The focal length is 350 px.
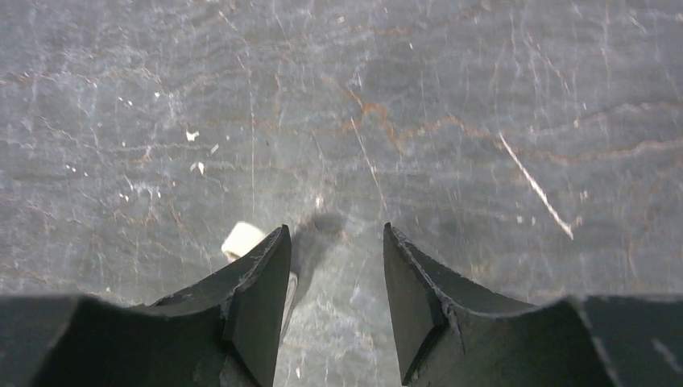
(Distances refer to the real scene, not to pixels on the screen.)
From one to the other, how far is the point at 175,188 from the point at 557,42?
26.5cm

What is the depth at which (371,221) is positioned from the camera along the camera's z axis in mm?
219

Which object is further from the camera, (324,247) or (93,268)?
(93,268)

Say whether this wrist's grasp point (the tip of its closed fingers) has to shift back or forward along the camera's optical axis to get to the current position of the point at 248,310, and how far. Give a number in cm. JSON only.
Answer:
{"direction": "back", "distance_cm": 6.8}

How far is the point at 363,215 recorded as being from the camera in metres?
0.220

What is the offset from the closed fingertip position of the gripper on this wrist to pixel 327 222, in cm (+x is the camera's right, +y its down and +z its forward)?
(-0.6, 0.1, 7.7)

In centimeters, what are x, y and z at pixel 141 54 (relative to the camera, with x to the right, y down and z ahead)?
(-15.5, -11.0, 27.0)

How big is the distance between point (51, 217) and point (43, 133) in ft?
0.239

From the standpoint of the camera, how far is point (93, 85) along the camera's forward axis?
11.14 inches

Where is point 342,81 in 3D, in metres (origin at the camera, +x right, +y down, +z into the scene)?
(0.002, -0.073, 0.225)

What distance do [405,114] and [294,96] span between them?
0.248 feet

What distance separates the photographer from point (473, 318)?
0.051 metres

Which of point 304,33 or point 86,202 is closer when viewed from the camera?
point 304,33

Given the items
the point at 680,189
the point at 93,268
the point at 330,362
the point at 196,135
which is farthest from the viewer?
the point at 93,268

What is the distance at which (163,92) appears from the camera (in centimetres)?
26.4

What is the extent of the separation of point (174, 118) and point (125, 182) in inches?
2.60

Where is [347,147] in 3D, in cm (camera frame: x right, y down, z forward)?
(0.5, -3.0, 22.4)

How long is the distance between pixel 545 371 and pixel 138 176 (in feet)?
0.963

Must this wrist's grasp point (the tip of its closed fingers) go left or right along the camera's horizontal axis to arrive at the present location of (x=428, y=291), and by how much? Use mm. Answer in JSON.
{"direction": "right", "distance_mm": 22}

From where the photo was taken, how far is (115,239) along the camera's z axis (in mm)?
274

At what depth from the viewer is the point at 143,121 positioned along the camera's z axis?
0.268 metres

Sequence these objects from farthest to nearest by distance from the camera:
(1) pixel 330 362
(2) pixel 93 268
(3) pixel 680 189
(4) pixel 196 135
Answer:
(2) pixel 93 268 > (4) pixel 196 135 > (1) pixel 330 362 > (3) pixel 680 189

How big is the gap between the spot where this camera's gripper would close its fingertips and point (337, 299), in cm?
9.0

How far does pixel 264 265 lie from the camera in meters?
0.099

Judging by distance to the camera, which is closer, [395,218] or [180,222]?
[395,218]

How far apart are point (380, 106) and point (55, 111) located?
0.278 meters

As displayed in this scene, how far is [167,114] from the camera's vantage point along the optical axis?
26.2 cm
